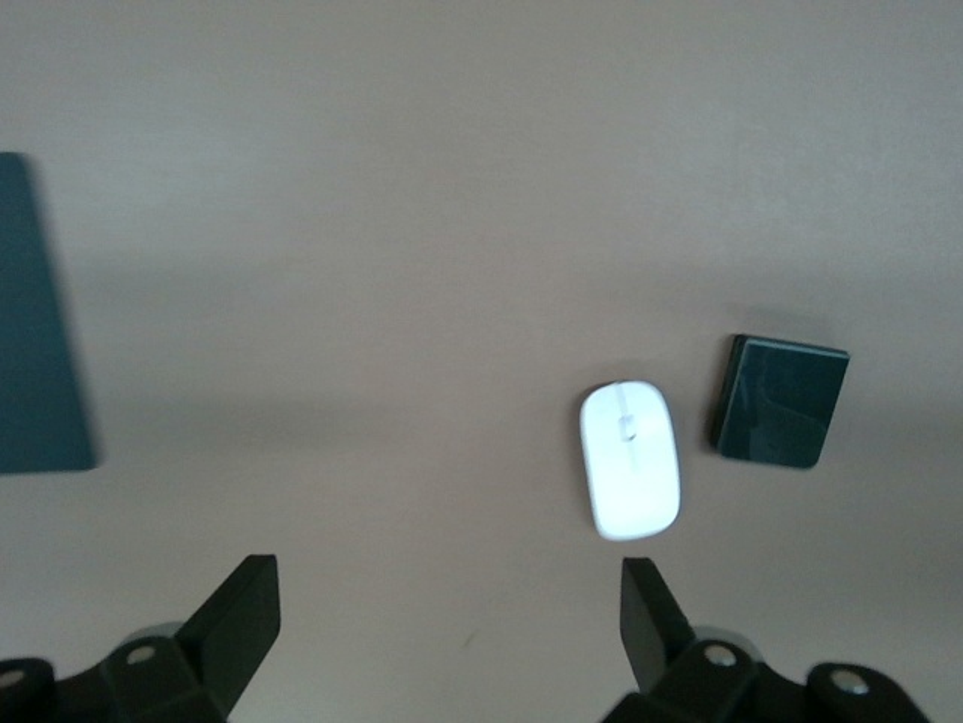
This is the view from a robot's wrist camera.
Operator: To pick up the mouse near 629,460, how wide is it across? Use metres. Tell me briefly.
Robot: The mouse near 629,460 is roughly 0.061 m across.
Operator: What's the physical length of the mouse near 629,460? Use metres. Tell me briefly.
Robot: The longest visible dimension of the mouse near 629,460 is 0.109 m.
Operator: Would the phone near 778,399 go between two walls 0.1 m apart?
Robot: yes
